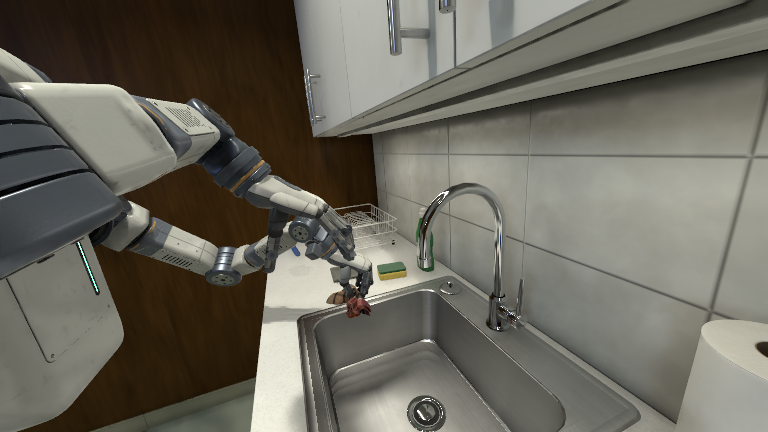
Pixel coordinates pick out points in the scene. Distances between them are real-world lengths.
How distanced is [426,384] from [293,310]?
42.1 cm

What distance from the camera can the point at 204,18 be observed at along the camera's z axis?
1164 mm

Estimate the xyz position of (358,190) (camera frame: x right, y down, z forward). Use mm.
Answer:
(-149, -149, 1570)

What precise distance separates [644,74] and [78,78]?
1752 millimetres

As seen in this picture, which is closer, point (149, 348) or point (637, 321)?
point (637, 321)

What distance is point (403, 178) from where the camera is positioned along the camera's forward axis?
120.7 centimetres

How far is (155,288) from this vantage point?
1316 mm

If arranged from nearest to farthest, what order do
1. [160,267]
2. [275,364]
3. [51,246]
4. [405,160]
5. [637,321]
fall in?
[51,246] < [637,321] < [275,364] < [405,160] < [160,267]

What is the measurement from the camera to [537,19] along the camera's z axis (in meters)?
0.170

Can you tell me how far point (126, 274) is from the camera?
1.262 meters

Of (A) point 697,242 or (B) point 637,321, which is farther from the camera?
(B) point 637,321

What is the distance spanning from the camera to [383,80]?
1.352 feet

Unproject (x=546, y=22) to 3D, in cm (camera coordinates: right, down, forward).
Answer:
(10.0, -11.9, 16.5)

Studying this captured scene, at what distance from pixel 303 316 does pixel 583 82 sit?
785 mm

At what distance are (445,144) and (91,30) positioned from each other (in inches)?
56.81

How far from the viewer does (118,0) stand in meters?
1.062

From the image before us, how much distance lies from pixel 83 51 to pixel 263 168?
1.378 metres

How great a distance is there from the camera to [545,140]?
53.5cm

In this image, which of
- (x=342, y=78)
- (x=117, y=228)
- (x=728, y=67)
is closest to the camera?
(x=728, y=67)

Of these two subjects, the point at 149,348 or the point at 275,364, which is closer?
the point at 275,364

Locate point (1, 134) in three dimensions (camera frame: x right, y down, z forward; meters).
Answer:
(-0.128, -0.027, 0.090)

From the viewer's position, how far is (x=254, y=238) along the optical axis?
142.6 cm

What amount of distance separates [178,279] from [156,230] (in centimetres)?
100.4
